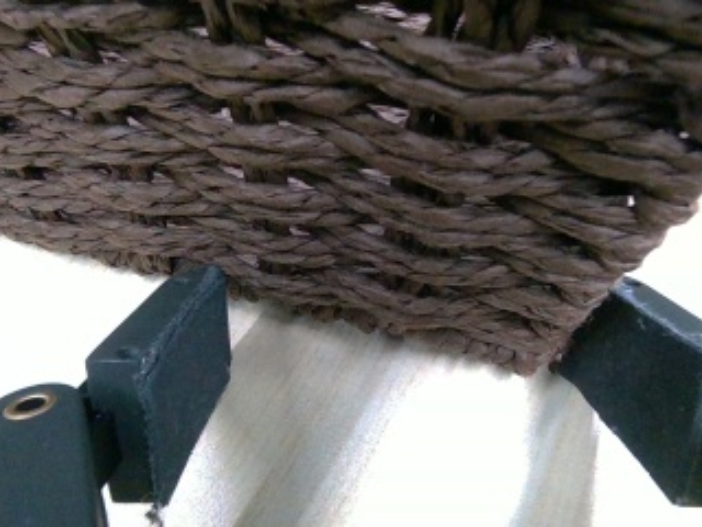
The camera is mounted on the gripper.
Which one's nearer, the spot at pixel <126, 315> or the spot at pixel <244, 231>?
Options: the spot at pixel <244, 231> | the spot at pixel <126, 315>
the spot at pixel <244, 231>
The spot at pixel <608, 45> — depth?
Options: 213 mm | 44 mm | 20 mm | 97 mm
44 mm
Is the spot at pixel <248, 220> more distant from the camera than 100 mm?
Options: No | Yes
No
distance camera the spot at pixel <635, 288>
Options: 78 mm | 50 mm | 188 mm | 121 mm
78 mm
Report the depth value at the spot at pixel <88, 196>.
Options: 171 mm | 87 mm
87 mm
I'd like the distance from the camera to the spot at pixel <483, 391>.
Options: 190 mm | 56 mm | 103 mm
103 mm
